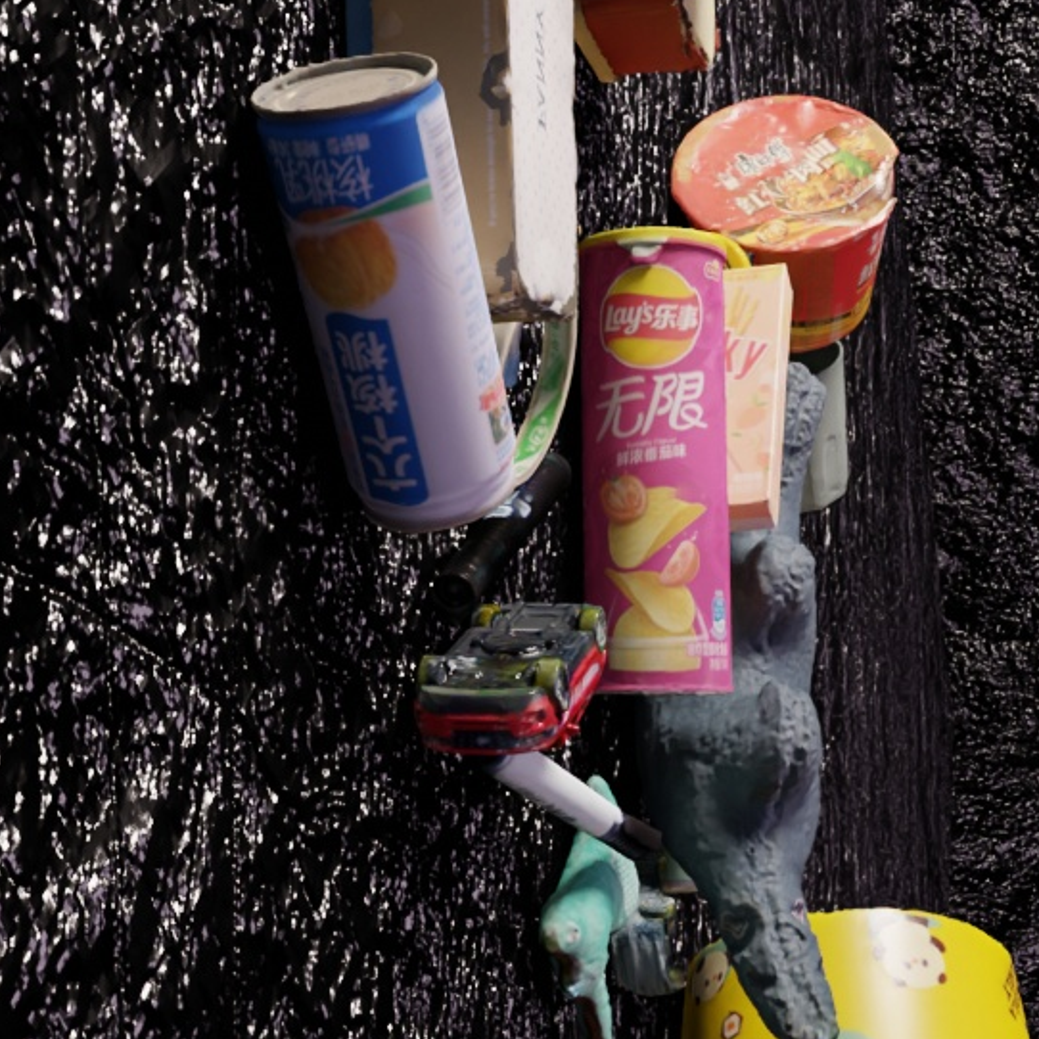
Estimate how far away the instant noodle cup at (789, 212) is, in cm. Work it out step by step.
Opposite edges: (795, 95), (795, 354)
True size parallel to the image plane ~ 16.0 cm
Apparent size = 354 - 95 = 259 px
Focal length ~ 1760 px
Depth = focal length * true size / apparent size = 1760 * 16.0 / 259 = 108.7 cm
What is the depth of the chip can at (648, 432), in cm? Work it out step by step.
Opposite edges: (657, 228), (654, 695)
True size parallel to the image plane ~ 21.6 cm
Apparent size = sqrt((657 - 654)**2 + (695 - 228)**2) = 467 px
Depth = focal length * true size / apparent size = 1760 * 21.6 / 467 = 81.4 cm
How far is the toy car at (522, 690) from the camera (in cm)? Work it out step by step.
Opposite edges: (416, 679), (600, 679)
True size parallel to the image plane ~ 6.6 cm
Apparent size = 600 - 416 = 184 px
Depth = focal length * true size / apparent size = 1760 * 6.6 / 184 = 63.1 cm
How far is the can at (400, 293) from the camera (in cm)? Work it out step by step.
Opposite edges: (339, 60), (454, 526)
True size parallel to the image plane ~ 14.2 cm
Apparent size = sqrt((454 - 339)**2 + (526 - 60)**2) = 480 px
Depth = focal length * true size / apparent size = 1760 * 14.2 / 480 = 52.1 cm
